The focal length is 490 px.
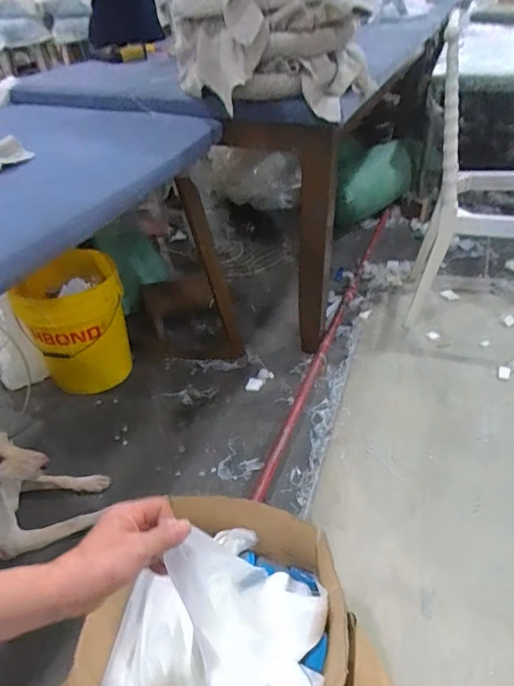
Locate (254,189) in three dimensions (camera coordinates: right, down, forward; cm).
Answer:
(-1.1, -77.8, 271.1)

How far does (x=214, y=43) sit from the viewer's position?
1.195 m

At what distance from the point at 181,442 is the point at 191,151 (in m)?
0.760

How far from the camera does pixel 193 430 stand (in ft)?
4.736

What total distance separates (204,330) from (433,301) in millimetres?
879

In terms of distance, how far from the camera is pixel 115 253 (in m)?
1.615

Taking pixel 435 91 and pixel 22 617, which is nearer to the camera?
pixel 22 617

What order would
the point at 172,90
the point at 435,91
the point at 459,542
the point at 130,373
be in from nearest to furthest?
the point at 459,542 < the point at 172,90 < the point at 130,373 < the point at 435,91

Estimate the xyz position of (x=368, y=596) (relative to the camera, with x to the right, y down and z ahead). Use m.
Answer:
(0.243, 0.551, 0.979)

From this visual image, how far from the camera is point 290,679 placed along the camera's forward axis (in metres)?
0.667

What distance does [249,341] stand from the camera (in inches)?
71.78

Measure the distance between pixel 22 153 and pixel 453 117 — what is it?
1.094 metres

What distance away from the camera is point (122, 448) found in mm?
1410

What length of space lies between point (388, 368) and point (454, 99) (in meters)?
0.769

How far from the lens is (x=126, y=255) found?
1.619m

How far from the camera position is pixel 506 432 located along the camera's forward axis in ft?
4.422

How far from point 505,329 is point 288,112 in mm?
1075

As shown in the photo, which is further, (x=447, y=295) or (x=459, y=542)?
(x=447, y=295)

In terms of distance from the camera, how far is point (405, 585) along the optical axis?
100.6 centimetres

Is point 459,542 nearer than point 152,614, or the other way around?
point 152,614

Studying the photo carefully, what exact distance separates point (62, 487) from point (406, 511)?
2.948 ft

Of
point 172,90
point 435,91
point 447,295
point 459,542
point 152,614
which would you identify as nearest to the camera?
point 152,614

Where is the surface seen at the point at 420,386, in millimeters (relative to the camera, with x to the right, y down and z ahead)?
(527, 148, 1554)
